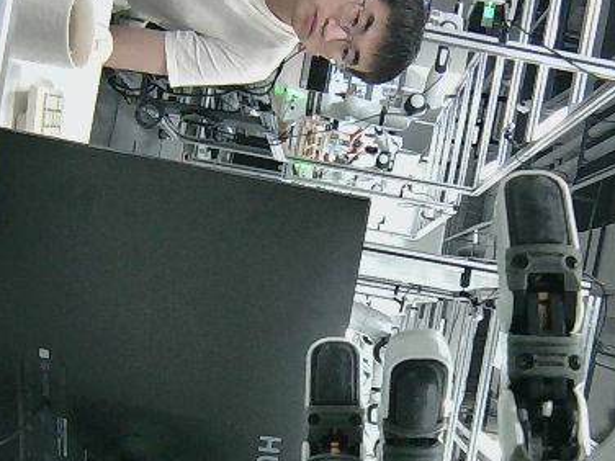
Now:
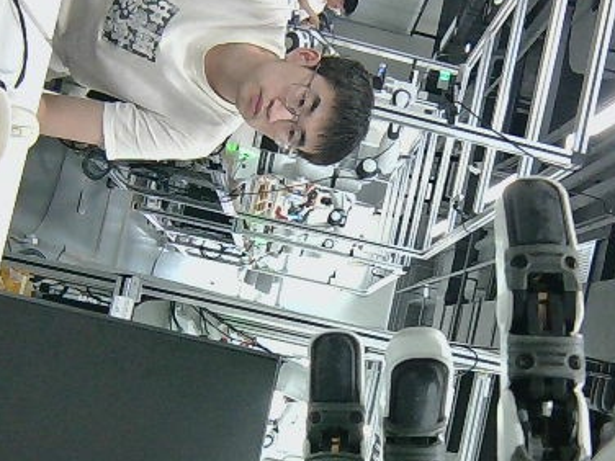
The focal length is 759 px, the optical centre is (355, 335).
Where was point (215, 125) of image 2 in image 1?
[273, 47]
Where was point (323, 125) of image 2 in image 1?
[376, 44]
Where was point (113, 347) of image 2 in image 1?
[217, 193]
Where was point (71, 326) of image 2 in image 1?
[178, 175]
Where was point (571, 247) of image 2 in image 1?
moved
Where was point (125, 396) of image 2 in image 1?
[229, 240]
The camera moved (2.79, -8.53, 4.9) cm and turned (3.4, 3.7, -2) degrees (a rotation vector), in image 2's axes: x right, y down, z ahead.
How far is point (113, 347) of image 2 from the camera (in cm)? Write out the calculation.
Same point in image 1: (217, 193)
Lens distortion: small
Without the rotation = (217, 193) rotated by (-3.4, -3.7, 2) degrees = (172, 232)
Shift in y = 232 - 347 = -115 px
Pixels from centre = 232 - 335 = -103 px
Depth = (focal length × move down - pixels from centre × move ahead) / shift = (759 × (-8.53) - (-103) × 4.9) / (-115) = (-6474.27 - (-504.7)) / (-115) = -5969.57 / (-115) = 51.9 cm
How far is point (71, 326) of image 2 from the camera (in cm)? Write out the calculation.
Same point in image 1: (178, 175)
Lens distortion: small
Without the rotation = (178, 175) rotated by (-3.4, -3.7, 2) degrees = (133, 212)
Shift in y = 212 - 326 = -114 px
Pixels from centre = 212 - 335 = -123 px
Depth = (focal length × move down - pixels from centre × move ahead) / shift = (759 × (-8.53) - (-123) × 4.9) / (-114) = (-6474.27 - (-602.7)) / (-114) = -5871.57 / (-114) = 51.5 cm
